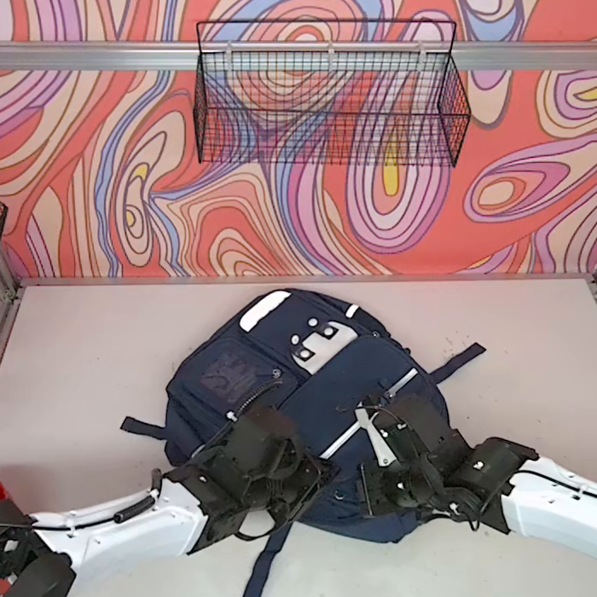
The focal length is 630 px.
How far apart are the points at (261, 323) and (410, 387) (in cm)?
27.2
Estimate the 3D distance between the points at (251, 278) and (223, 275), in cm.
5.8
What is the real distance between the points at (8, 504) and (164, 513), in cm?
14.7
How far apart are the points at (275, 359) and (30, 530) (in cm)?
56.2
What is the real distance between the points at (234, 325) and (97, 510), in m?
0.57
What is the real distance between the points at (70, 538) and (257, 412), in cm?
25.9
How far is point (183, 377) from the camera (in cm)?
99.2
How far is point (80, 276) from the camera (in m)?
1.27
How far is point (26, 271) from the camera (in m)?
1.26
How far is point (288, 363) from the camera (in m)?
0.98
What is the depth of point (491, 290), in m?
1.29
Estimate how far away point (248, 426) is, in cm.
68.1
